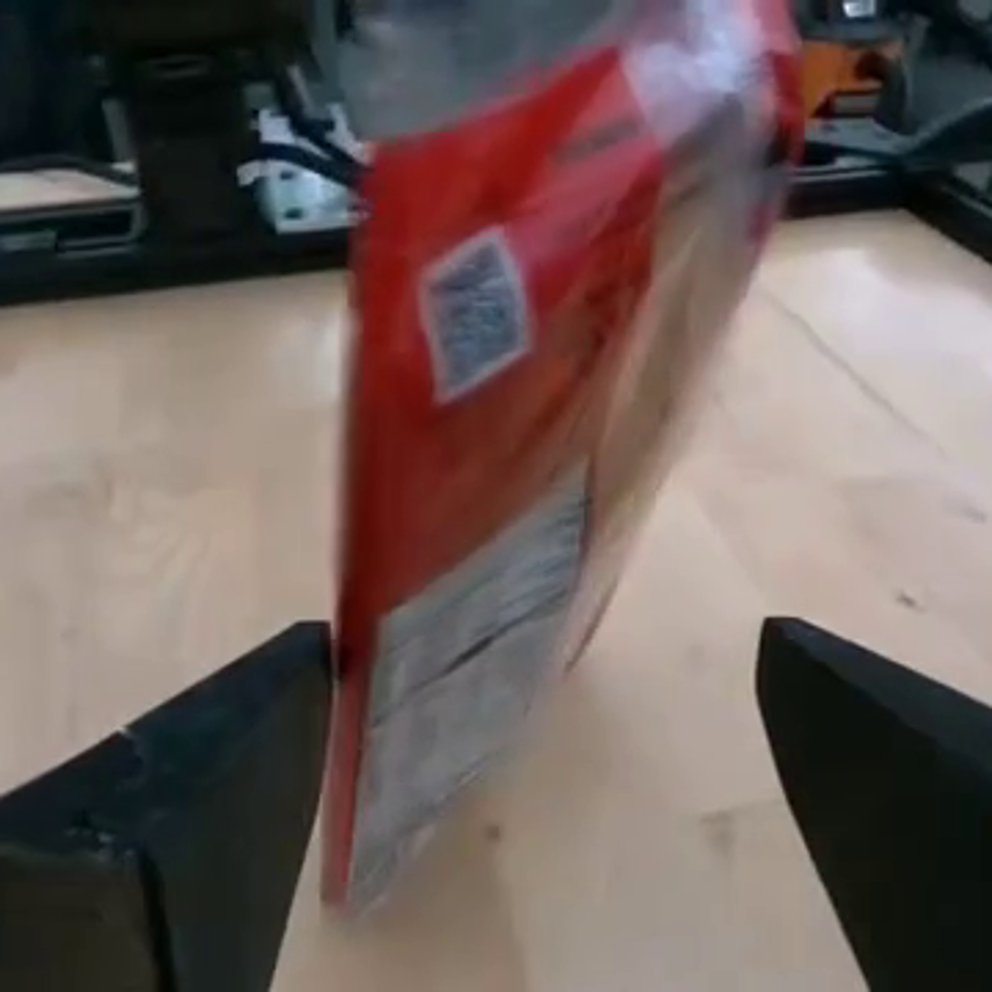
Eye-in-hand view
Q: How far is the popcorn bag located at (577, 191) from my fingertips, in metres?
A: 0.053
